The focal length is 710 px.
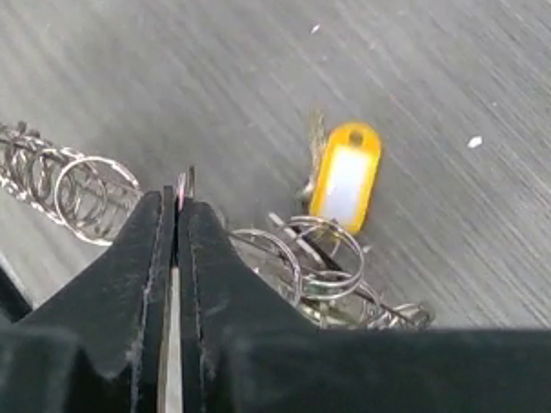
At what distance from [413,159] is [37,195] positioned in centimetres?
16.1

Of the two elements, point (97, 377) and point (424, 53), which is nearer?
point (97, 377)

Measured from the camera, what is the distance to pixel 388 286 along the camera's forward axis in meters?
0.300

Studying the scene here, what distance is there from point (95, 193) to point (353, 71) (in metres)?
0.122

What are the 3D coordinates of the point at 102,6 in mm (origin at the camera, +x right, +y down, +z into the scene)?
(-77, -90, 306)

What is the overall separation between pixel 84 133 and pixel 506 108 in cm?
17.7

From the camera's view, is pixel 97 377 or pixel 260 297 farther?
pixel 260 297

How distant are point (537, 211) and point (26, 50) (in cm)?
22.8

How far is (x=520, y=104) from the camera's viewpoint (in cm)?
29.8

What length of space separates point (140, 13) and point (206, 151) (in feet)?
0.225

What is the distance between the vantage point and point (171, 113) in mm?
305

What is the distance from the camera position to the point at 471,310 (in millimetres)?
299

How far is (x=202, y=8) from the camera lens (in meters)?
0.304

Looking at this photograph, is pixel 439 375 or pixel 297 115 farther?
pixel 297 115

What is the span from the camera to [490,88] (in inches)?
11.75

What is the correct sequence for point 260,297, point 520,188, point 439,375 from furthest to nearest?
1. point 520,188
2. point 260,297
3. point 439,375

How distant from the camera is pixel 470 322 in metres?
0.299

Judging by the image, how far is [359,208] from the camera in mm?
293

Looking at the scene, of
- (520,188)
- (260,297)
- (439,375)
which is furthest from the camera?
(520,188)

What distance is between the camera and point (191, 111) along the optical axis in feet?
0.998

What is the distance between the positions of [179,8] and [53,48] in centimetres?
6.0

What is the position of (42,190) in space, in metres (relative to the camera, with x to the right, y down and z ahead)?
(-0.102, -0.007, 0.304)

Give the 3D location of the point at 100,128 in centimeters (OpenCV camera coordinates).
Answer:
(-7.7, -3.4, 30.6)
